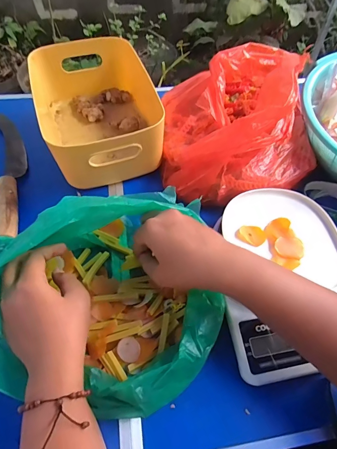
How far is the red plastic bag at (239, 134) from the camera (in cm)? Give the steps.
Edge pixels: (224, 49), (224, 205)
True size ≈ 23.4 cm
Apparent size = 205 - 49 = 156 px
Focal length ≈ 300 px
Depth = focal length * true size / apparent size = 300 * 23.4 / 156 = 45.0 cm
